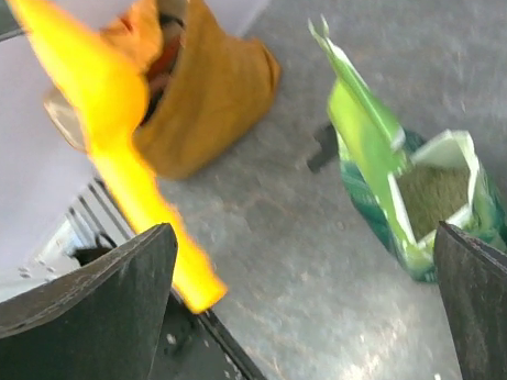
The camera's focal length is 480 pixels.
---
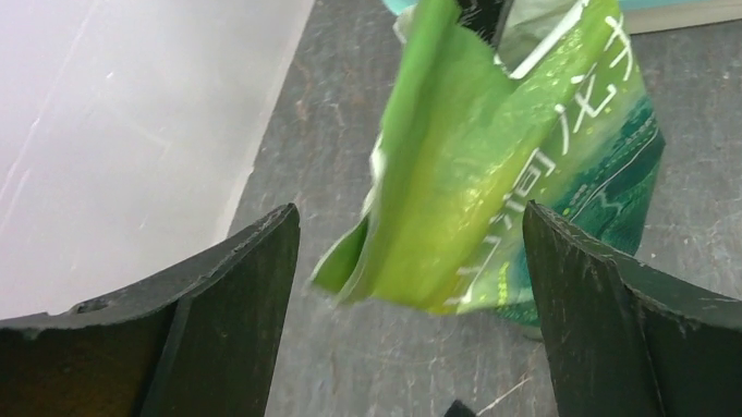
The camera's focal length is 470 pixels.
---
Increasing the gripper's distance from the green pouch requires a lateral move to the left.
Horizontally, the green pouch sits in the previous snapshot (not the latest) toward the right.
